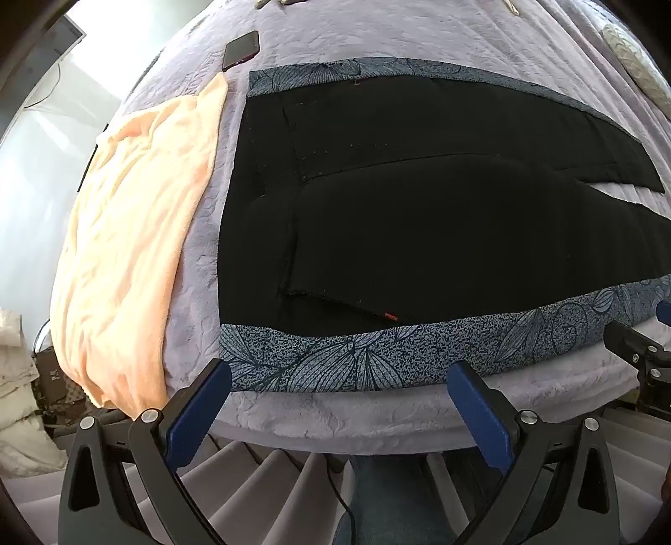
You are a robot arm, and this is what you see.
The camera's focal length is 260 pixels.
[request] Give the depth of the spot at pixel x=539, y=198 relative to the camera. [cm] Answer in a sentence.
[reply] The spot at pixel x=539, y=198 appears at a camera distance of 21.0 cm.
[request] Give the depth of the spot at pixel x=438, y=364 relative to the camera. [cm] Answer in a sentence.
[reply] The spot at pixel x=438, y=364 appears at a camera distance of 21.4 cm.
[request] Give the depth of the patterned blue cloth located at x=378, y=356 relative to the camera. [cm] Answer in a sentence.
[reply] The patterned blue cloth located at x=378, y=356 appears at a camera distance of 22.6 cm.
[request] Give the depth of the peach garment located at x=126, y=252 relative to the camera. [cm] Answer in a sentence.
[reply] The peach garment located at x=126, y=252 appears at a camera distance of 30.2 cm.
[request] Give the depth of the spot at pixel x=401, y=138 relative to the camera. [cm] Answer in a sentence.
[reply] The spot at pixel x=401, y=138 appears at a camera distance of 26.8 cm.
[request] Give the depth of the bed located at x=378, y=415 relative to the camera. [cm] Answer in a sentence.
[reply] The bed located at x=378, y=415 appears at a camera distance of 22.5 cm.
